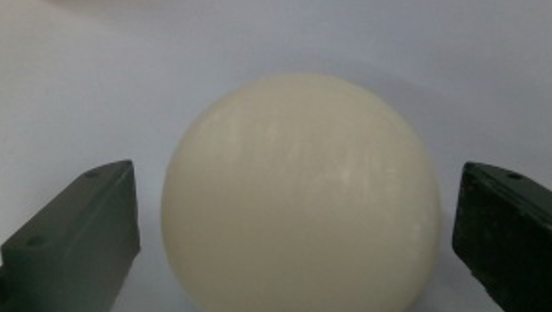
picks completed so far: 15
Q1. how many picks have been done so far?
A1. 15 picks have been completed so far.

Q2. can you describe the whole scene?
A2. a big, rounded, cream-colored object fills the middle of the view, with its bottom cut off by the edge of the photo. a dark gripper finger sits on either side of it, and the background is a plain, pale bluish-grey surface.

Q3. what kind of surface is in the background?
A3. it's a plain, pale bluish-grey surface.

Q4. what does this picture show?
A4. a smooth, round cream-colored object sits between two dark gripper fingers on a pale surface.

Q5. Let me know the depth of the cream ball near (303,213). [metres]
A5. 0.091 meters.

